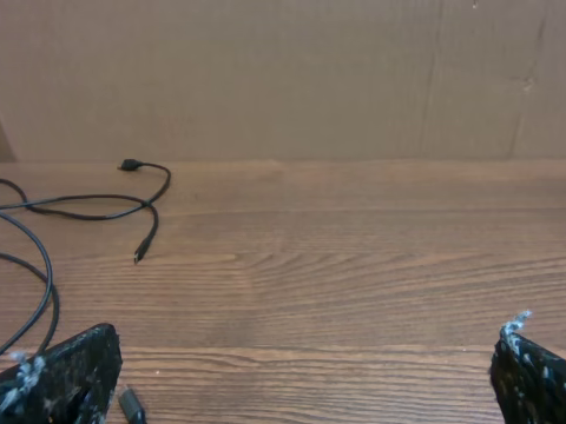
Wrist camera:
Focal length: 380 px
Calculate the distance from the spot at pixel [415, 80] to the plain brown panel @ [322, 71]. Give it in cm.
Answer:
13.8
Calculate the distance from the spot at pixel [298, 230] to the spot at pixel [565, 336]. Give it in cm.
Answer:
27.0
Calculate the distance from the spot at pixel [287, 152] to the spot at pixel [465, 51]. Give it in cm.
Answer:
30.0
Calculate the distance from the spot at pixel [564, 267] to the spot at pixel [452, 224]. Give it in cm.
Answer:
11.9
